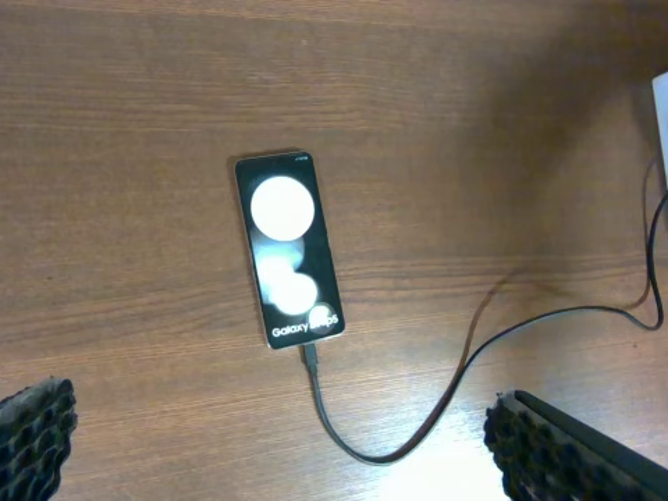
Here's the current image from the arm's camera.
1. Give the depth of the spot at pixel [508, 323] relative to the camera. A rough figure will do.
The spot at pixel [508, 323] sits about 470 millimetres away.
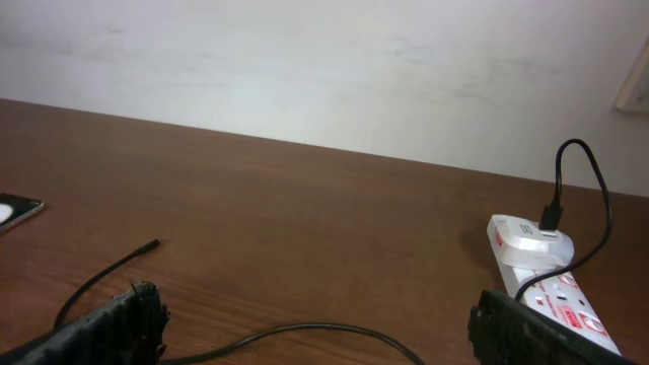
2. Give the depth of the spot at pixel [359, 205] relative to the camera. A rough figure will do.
The spot at pixel [359, 205] sits about 470 millimetres away.
